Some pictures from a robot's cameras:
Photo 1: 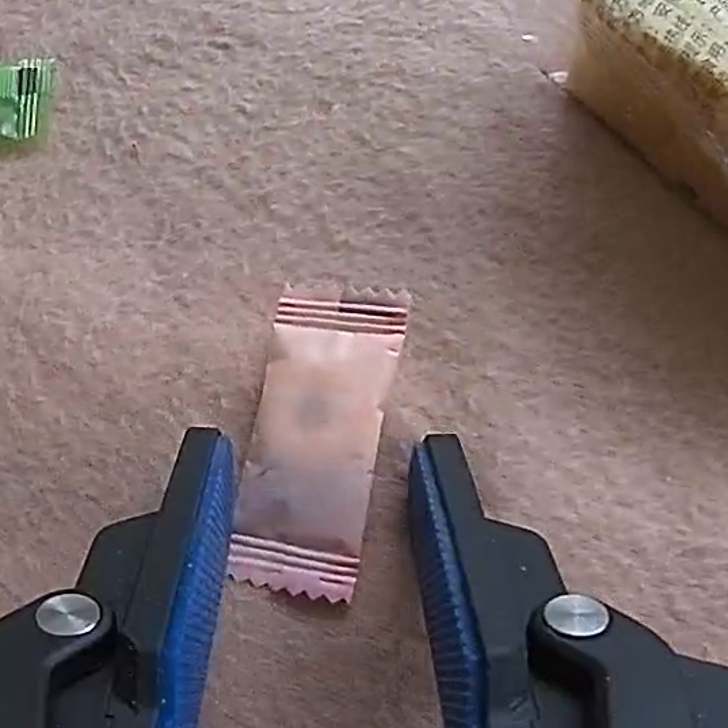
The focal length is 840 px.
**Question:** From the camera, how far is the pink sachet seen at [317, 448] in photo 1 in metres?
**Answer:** 0.12

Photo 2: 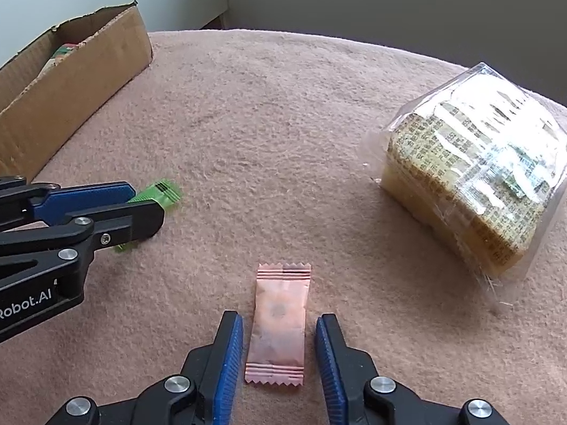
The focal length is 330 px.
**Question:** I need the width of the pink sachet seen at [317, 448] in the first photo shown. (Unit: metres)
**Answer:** 0.02

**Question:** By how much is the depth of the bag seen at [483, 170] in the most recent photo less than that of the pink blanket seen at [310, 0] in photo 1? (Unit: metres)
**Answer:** 0.07

